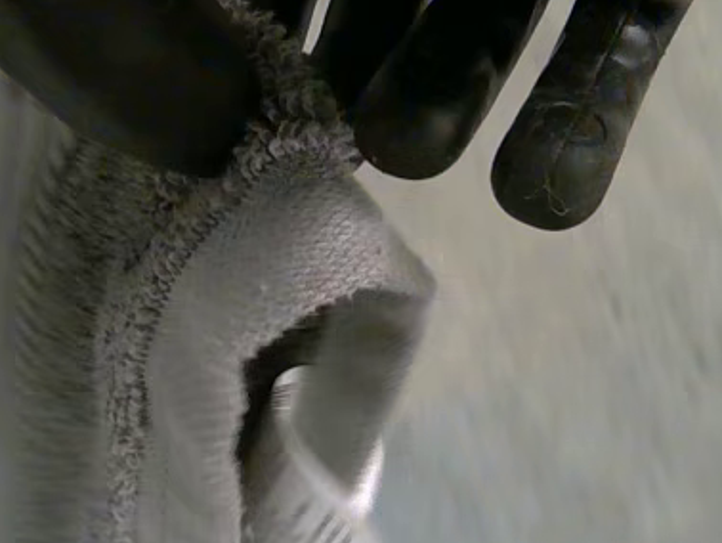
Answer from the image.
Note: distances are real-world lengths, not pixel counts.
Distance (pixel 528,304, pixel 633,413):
11.9 centimetres
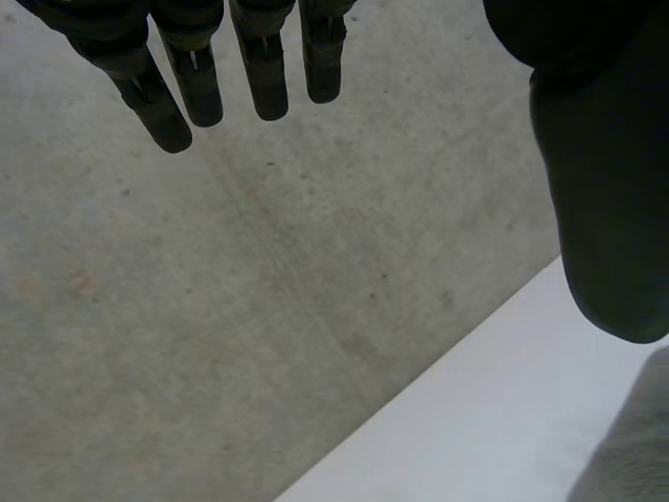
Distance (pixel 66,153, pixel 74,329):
25.1 centimetres
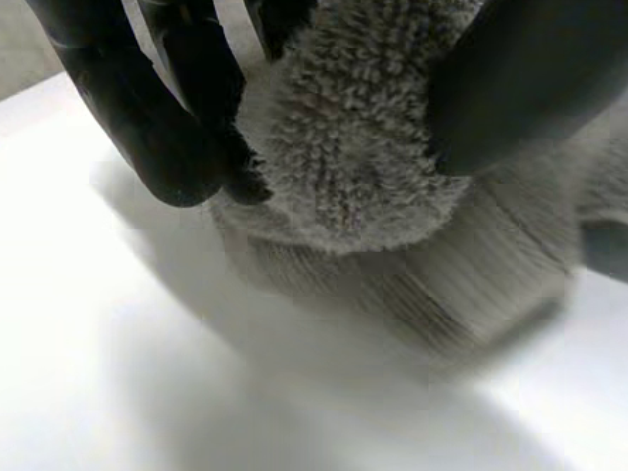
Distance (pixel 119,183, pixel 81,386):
16.5 centimetres
